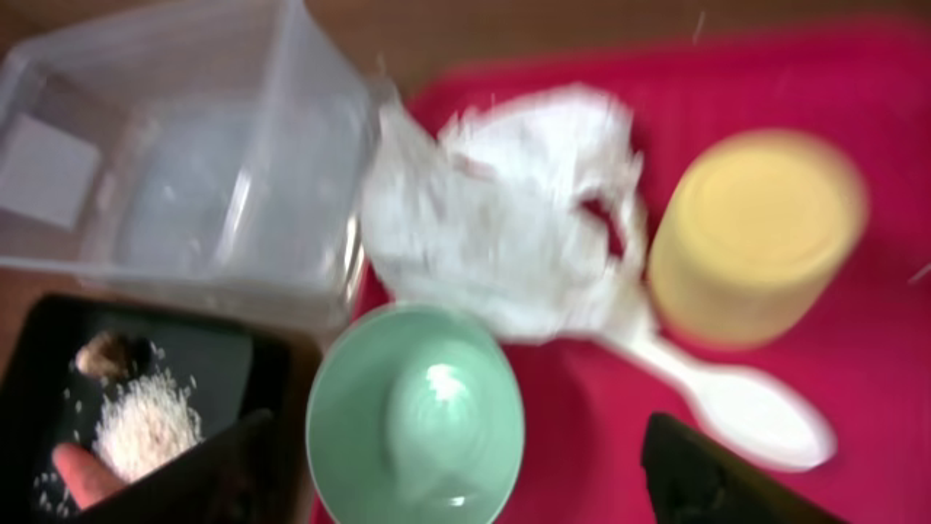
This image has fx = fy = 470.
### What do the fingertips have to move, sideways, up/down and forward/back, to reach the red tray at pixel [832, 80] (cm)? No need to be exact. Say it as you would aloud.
right nineteen centimetres, up six centimetres, forward nineteen centimetres

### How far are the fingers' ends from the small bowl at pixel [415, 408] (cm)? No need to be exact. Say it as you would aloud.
nineteen centimetres

